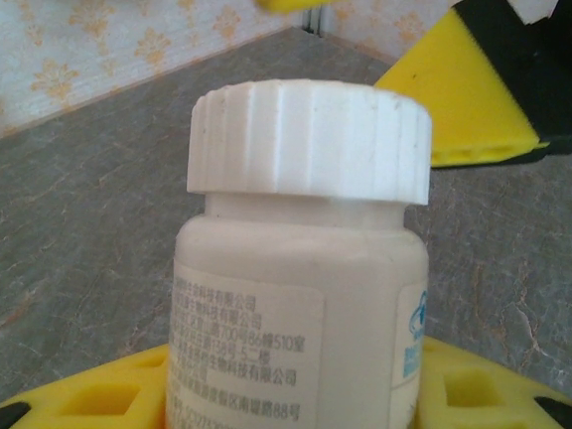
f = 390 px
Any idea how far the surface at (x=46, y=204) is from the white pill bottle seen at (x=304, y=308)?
around 0.410m

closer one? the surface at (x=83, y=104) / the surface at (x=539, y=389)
the surface at (x=539, y=389)

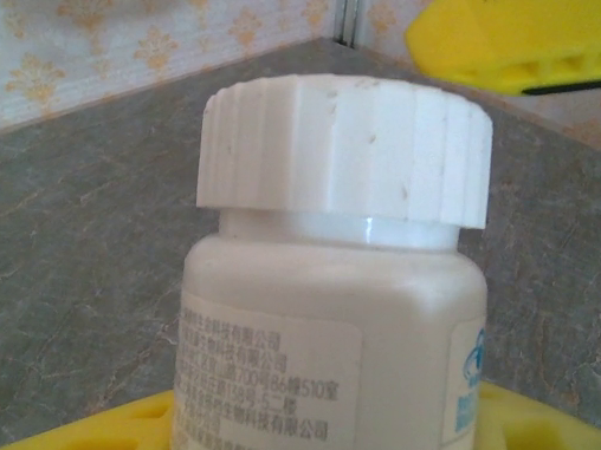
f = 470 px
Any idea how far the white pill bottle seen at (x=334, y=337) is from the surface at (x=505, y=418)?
around 0.034m

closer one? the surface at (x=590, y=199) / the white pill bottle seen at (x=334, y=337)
the white pill bottle seen at (x=334, y=337)

